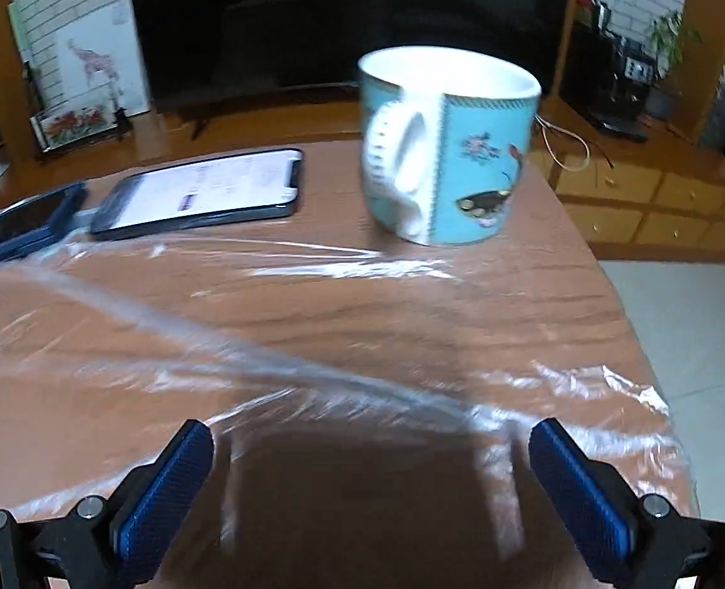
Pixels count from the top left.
Under 94 mm from the camera, the point at (376,367)? (Y/N) N
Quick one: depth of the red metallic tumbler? not in the image
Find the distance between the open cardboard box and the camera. not in frame
Where in the image do you see a wooden table, and how far from the camera (in millimetres)? (330,330), 161 mm
From the camera's point of view, how much farther is the turquoise mug at (450,144) than the point at (219,504)? ~36 mm
Answer this for the image: the lit phone closer to the camera than the point at (698,379)? (Y/N) Y
